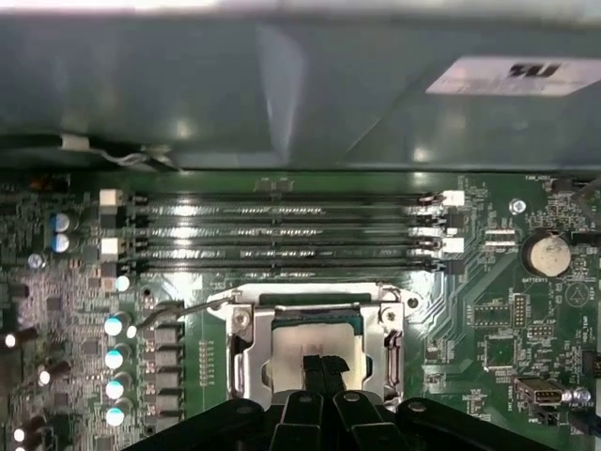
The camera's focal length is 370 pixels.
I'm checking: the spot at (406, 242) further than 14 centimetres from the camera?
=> Yes
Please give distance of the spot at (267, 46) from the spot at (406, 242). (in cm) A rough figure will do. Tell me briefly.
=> About 13 centimetres, straight-line.
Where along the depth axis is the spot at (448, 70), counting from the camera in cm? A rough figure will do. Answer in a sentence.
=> It's about 7 centimetres away.
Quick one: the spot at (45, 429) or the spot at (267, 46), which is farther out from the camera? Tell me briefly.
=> The spot at (45, 429).
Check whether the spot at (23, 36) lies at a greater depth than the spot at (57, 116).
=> No
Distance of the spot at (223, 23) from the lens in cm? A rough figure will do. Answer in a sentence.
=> It's 6 centimetres away.
